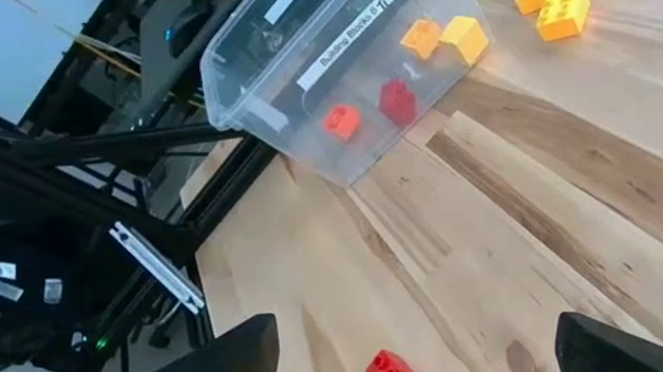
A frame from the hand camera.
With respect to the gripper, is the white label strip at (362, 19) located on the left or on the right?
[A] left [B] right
A
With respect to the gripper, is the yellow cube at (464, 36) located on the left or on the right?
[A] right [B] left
A
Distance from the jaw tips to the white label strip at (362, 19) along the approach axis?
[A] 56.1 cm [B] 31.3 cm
B
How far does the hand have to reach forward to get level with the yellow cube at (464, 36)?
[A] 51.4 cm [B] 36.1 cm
B
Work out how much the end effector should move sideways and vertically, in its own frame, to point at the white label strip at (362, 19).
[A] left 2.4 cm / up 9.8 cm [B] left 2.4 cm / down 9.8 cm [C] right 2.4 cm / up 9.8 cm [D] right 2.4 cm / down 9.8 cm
A
